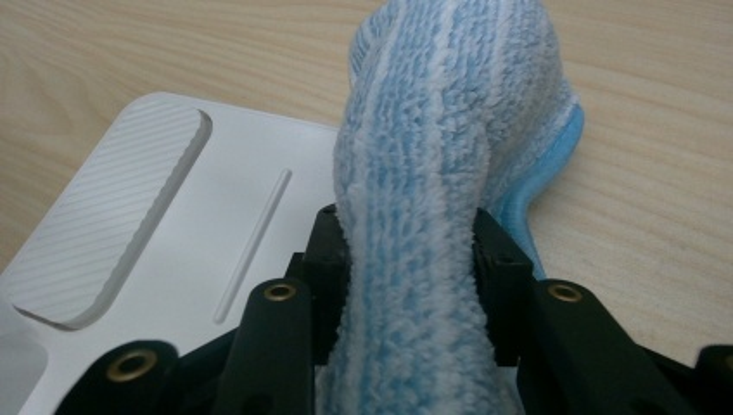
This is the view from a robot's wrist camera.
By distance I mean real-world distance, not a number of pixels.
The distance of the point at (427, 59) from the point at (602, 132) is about 9.9 cm.
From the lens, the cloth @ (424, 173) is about 7.6 cm away.
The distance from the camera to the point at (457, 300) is 6.8 cm.
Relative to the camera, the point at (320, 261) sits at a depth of 7.3 cm.
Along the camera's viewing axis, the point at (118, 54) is 20.8 cm out.
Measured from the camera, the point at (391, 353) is 6.4 cm away.
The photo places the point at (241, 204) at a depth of 14.7 cm.
